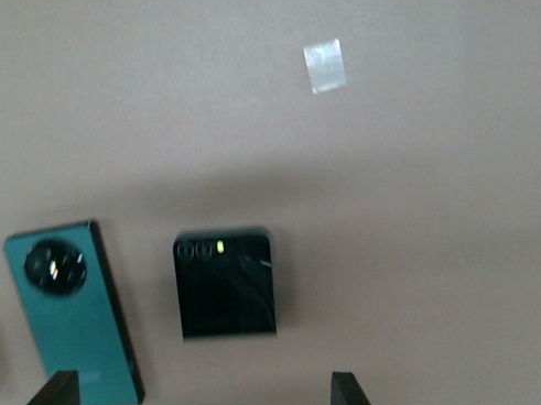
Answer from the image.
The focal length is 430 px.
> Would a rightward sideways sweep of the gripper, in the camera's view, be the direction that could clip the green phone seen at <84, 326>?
no
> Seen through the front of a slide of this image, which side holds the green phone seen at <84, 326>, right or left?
left
